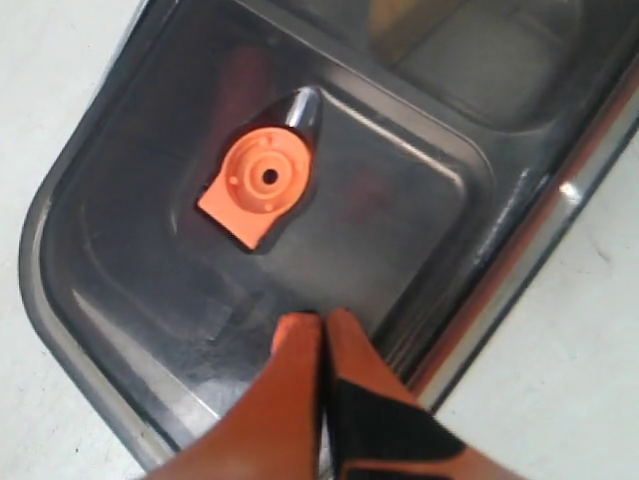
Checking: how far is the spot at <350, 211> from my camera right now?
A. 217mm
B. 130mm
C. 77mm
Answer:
A
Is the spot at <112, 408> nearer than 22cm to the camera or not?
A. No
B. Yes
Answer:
B
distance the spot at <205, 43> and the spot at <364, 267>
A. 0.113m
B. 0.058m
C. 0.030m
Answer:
A
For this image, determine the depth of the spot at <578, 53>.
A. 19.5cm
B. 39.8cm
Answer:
A
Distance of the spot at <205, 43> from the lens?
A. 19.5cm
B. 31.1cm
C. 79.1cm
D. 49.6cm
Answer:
A
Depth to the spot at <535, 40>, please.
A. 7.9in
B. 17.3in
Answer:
A
